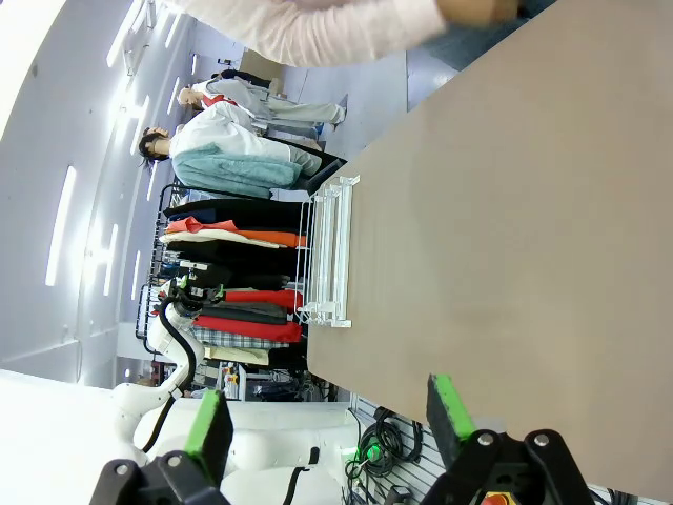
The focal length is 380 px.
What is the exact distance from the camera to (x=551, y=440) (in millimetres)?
102

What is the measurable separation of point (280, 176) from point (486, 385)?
1.933 metres

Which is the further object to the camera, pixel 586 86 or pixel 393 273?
pixel 393 273

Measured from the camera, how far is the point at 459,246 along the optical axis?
1.851 ft

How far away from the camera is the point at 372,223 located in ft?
2.758

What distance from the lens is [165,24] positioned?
14.008 feet

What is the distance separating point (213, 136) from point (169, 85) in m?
4.131

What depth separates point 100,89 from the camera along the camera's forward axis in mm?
3136

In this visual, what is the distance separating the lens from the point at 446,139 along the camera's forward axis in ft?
2.022

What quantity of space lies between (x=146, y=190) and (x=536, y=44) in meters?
5.534

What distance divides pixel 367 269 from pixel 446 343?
1.040 feet

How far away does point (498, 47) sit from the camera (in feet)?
1.620

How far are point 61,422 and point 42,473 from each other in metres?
0.357

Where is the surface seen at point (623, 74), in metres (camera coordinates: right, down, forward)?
(0.316, -0.206, 0.298)

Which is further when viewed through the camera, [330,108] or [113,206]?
[113,206]

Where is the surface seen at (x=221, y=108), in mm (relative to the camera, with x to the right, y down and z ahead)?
(-684, -892, 2059)

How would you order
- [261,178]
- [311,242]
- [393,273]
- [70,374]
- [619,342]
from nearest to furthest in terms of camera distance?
[619,342] → [393,273] → [311,242] → [261,178] → [70,374]

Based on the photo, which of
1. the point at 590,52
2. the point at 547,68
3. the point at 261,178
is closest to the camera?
the point at 590,52

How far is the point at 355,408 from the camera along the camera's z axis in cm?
109.7

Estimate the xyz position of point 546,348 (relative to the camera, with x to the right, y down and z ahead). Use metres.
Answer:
(0.243, 0.103, 0.389)

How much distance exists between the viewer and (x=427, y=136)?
67.2 centimetres

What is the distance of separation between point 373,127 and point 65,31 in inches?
113.31

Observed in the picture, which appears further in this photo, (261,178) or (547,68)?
(261,178)
